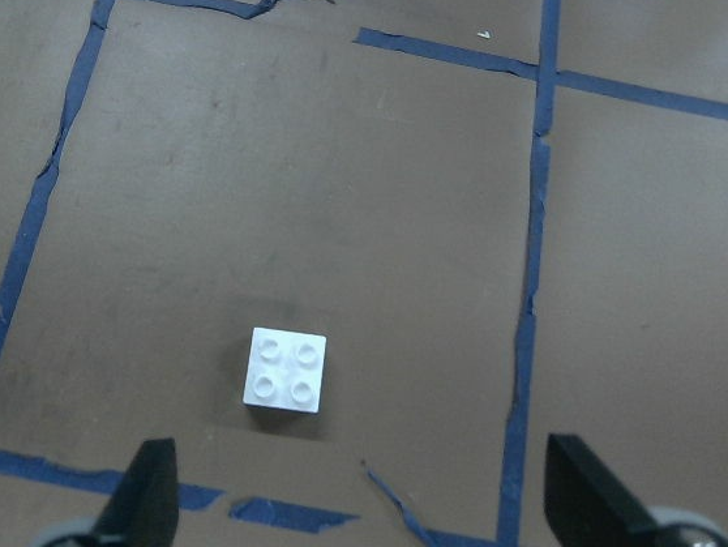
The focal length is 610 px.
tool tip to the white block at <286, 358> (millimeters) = 99
